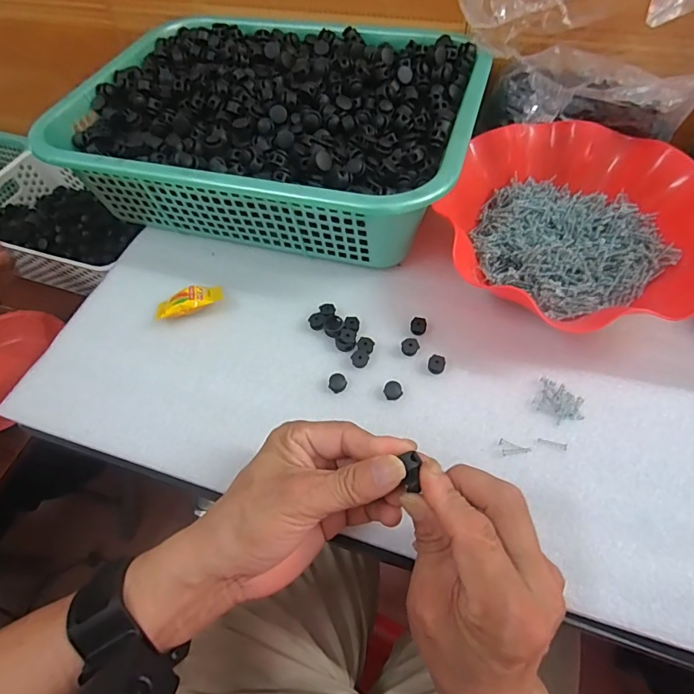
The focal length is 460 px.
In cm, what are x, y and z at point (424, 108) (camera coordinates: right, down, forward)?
(7.2, -22.2, 42.3)

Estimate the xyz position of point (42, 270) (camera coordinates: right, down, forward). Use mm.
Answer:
(-444, -111, 657)

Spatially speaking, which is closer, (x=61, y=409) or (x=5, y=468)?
(x=61, y=409)

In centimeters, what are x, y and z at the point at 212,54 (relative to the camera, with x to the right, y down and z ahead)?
(-14.9, -32.3, 49.9)

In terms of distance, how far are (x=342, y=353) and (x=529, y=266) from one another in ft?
0.56

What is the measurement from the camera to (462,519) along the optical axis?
224 millimetres

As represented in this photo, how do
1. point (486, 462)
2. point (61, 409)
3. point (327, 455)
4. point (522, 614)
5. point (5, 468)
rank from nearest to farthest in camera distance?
point (522, 614) → point (327, 455) → point (486, 462) → point (61, 409) → point (5, 468)

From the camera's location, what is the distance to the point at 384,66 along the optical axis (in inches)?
17.64

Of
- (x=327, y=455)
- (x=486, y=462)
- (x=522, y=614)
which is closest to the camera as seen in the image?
(x=522, y=614)

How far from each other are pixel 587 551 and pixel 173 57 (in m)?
0.60

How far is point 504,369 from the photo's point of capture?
361mm

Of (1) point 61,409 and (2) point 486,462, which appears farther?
(1) point 61,409

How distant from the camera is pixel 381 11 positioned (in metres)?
0.50

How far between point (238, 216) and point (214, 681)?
40.1 cm

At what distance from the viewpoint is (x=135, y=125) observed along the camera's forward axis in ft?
1.51

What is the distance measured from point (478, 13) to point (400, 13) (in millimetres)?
102

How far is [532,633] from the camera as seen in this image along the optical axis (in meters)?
0.20

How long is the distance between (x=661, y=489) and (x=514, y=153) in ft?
1.01

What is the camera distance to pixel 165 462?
0.34 metres

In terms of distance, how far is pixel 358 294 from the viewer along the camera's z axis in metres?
0.41

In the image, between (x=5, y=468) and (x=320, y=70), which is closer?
(x=320, y=70)

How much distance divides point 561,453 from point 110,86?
1.767 ft

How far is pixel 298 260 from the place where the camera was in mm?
437
